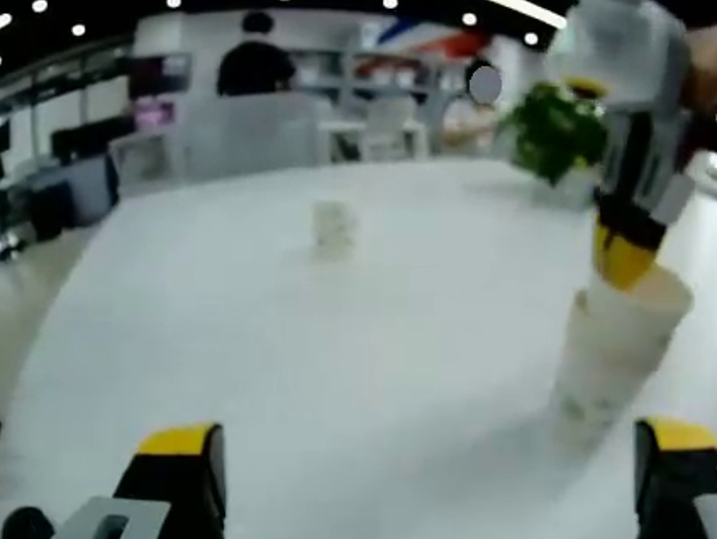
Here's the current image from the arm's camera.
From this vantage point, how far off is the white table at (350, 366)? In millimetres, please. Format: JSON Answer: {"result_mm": 305}
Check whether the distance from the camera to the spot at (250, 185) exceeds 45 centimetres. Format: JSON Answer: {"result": true}
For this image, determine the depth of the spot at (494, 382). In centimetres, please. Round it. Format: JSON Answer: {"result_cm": 28}
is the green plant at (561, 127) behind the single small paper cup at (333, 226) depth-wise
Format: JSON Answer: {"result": true}
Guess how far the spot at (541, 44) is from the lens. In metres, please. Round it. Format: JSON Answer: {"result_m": 5.55}
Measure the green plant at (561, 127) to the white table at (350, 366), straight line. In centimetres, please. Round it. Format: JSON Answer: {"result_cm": 67}
